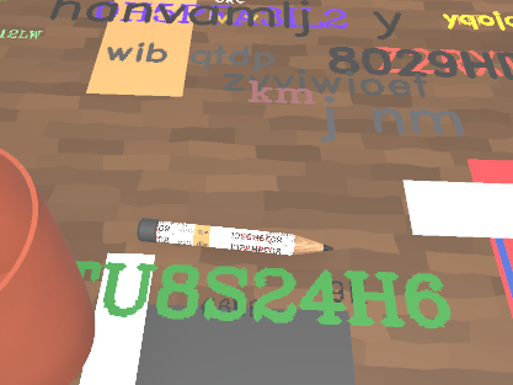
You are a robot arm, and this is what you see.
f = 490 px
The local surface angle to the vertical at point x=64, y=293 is 1 deg.
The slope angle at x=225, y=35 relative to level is 0 deg.
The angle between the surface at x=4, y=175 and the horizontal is 90 deg.
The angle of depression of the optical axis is 55 deg.
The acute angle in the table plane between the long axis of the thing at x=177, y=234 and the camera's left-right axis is 5 deg.
